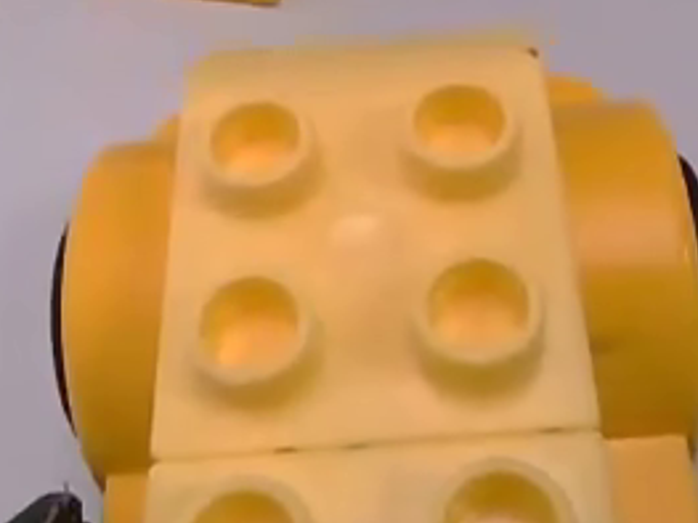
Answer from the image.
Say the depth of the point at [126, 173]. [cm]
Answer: 9.4 centimeters
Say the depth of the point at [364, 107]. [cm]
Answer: 8.5 centimeters
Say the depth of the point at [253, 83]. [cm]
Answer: 8.8 centimeters
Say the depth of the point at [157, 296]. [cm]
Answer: 8.8 centimeters
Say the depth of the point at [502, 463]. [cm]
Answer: 6.8 centimeters
